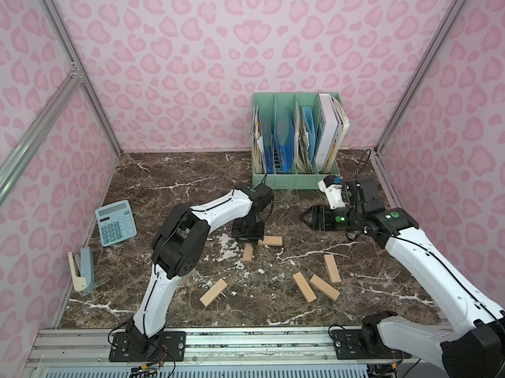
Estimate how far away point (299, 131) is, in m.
0.972
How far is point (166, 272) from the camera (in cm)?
57.0
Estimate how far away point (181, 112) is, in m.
1.126
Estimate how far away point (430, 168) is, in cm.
96.6
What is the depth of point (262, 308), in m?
0.818
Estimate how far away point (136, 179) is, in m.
1.144
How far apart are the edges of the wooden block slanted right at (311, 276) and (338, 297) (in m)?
0.096
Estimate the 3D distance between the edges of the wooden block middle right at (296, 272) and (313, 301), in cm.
9.4
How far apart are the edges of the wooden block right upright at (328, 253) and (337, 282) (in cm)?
9.3
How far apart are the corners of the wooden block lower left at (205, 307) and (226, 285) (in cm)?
8.6
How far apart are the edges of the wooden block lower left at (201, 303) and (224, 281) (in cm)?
9.1
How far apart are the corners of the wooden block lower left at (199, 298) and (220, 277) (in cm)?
8.7
